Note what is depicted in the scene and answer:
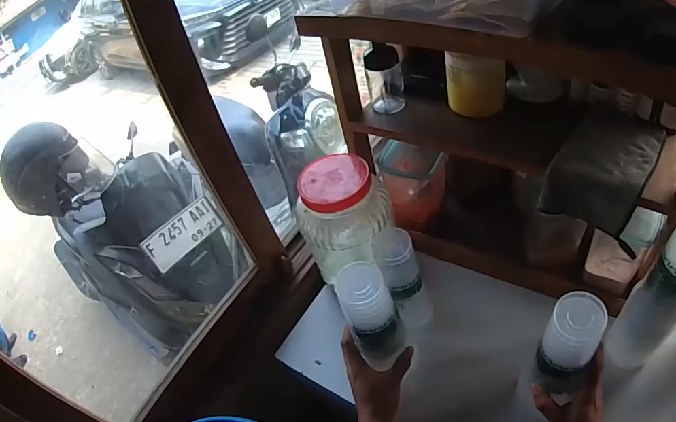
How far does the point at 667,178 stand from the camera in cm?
43.6

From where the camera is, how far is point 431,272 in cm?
72.6

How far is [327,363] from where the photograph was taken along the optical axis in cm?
67.5

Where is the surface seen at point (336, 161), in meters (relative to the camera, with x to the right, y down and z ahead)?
(-0.003, -0.078, 0.655)

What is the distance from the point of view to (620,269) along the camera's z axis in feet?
1.829

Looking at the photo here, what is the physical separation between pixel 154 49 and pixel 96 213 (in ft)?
2.945

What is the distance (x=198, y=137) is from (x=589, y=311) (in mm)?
536

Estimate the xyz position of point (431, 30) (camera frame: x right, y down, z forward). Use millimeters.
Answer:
(98, -206, 435)

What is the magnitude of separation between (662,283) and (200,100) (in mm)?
647

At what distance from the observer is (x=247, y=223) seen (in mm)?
700

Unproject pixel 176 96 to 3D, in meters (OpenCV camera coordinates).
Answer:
(-0.219, -0.148, 0.512)

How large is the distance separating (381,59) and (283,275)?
0.420 meters

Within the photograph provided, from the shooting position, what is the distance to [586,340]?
0.352 m

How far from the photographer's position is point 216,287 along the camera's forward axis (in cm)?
129.0

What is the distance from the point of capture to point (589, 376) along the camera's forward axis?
0.400m

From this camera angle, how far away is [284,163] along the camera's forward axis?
1626 mm

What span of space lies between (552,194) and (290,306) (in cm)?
49.9

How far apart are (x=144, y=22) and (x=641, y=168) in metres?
0.683
